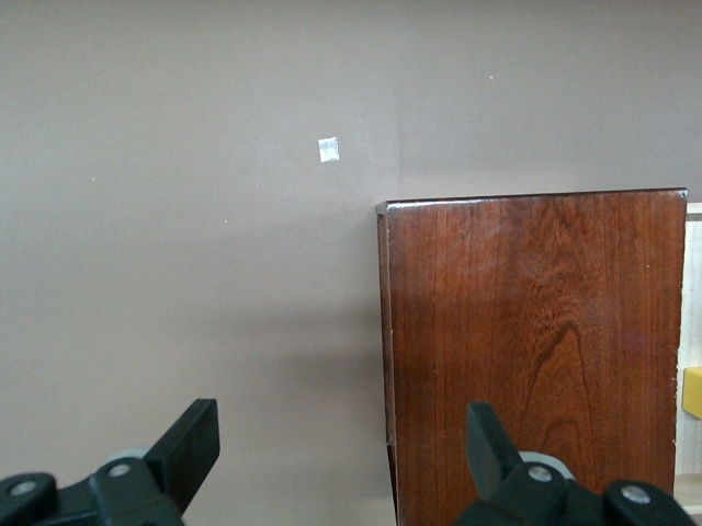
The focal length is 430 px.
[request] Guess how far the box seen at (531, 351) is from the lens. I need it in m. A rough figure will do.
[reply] Roughly 0.38 meters.
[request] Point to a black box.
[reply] I can't answer that: there isn't a black box in the photo.
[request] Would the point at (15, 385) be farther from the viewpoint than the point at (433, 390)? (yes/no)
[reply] Yes.
